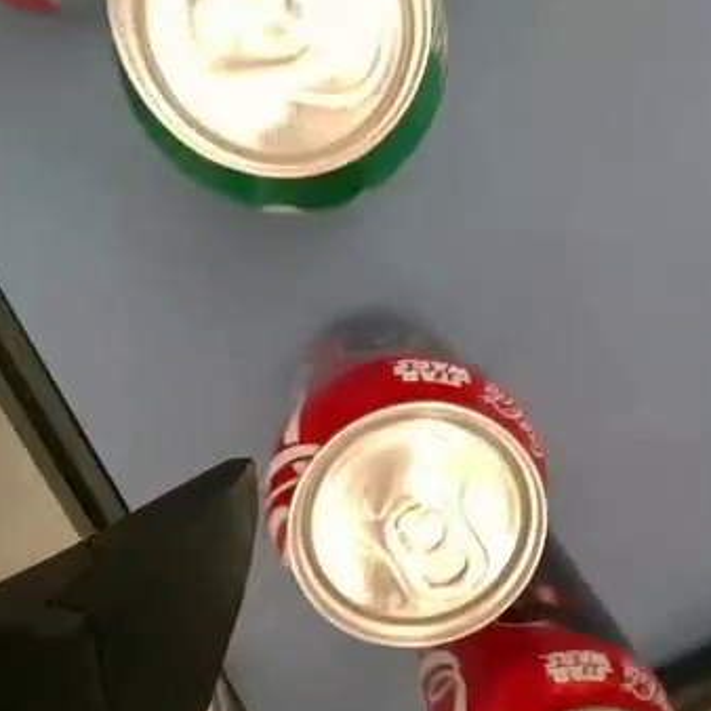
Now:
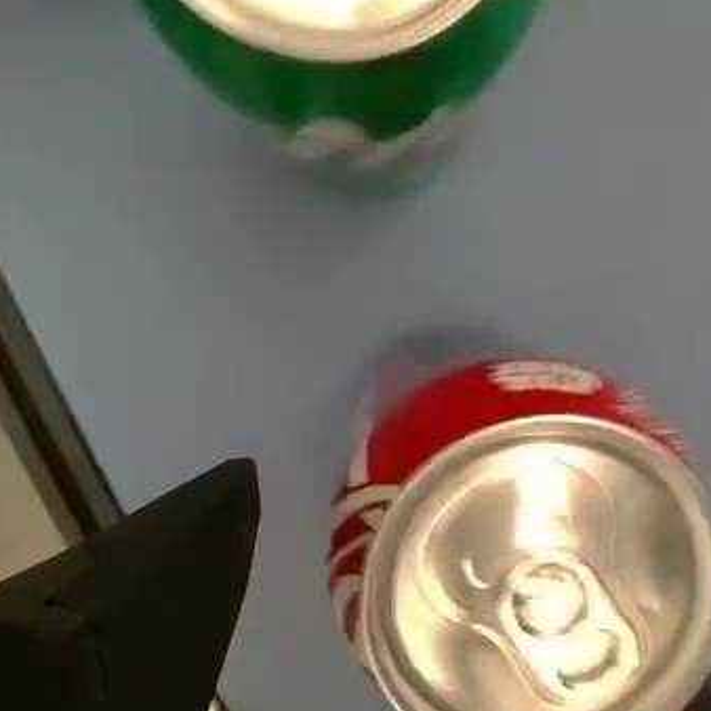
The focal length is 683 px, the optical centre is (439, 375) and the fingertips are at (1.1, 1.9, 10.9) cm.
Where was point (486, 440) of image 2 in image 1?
[384, 417]
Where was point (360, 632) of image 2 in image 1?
[287, 547]
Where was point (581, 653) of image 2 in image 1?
[443, 566]
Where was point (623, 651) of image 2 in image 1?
[472, 565]
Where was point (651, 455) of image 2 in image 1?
[500, 434]
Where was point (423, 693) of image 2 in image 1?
[332, 592]
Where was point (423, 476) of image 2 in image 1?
[338, 440]
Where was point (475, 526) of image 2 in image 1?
[372, 477]
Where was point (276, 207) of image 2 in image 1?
[232, 217]
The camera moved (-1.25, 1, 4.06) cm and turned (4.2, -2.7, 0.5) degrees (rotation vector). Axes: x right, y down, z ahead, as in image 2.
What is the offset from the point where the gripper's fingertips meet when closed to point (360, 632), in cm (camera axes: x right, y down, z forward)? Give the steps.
Match in image 1: (287, 547)
Lens distortion: small
With the camera's turn undone = (287, 547) rotated by (-4.2, 2.7, -0.5) degrees = (319, 601)
Shift in x = 319 - 360 = -41 px
Pixels from centre = 319 - 439 = -120 px
Depth = (focal length · move right - pixels from centre · move ahead) / shift = (683 · (-1.25) - (-120) · 4.06) / (-41) = (-853.75 - (-487.2)) / (-41) = -366.55 / (-41) = 8.9 cm
Right of the camera = (x - centre x) · depth / focal length = (360 - 439) · 8.9 / 683 = -1.0 cm
Down from the camera = (y - centre y) · depth / focal length = (632 - 375) · 8.9 / 683 = 3.3 cm
Offset = (right, down, depth) - fingertips = (-1.0, 3.3, 8.9) - (1.1, 1.9, 10.9) = (-2.1, 1.4, -2.0) cm
Would the fingertips close on that exact spot? maybe
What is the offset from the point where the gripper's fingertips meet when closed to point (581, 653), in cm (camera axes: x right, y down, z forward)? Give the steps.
Match in image 1: (443, 566)
Lens distortion: small
With the camera's turn undone = (443, 566) rotated by (-4.2, 2.7, -0.5) degrees = (478, 621)
Shift in x = 478 - 581 = -103 px
Pixels from centre = 478 - 439 = 39 px
Depth = (focal length · move right - pixels from centre · move ahead) / shift = (683 · (-1.25) - 39 · 4.06) / (-103) = (-853.75 - 158.34) / (-103) = -1012.09 / (-103) = 9.8 cm
Right of the camera = (x - centre x) · depth / focal length = (581 - 439) · 9.8 / 683 = 2.0 cm
Down from the camera = (y - centre y) · depth / focal length = (653 - 375) · 9.8 / 683 = 4.0 cm
Offset = (right, down, depth) - fingertips = (2.0, 4.0, 9.8) - (1.1, 1.9, 10.9) = (0.9, 2.1, -1.1) cm
Would the fingertips close on that exact spot? maybe
